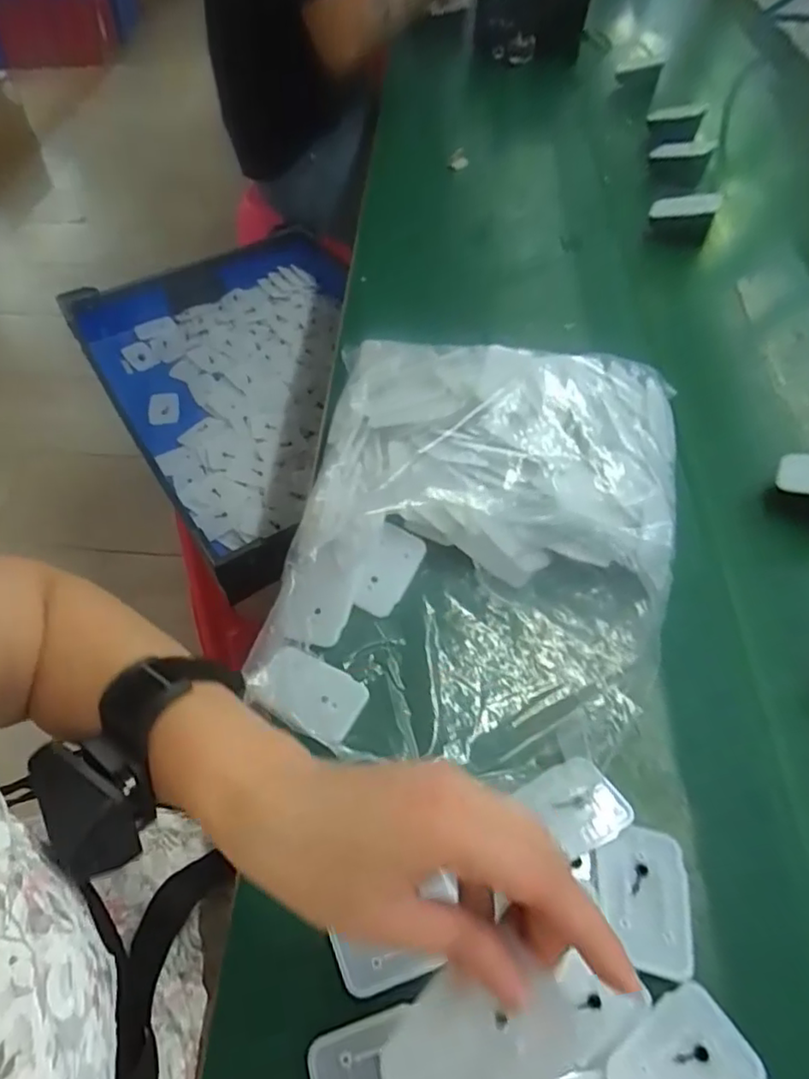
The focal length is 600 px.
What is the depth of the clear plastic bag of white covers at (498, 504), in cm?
42.0
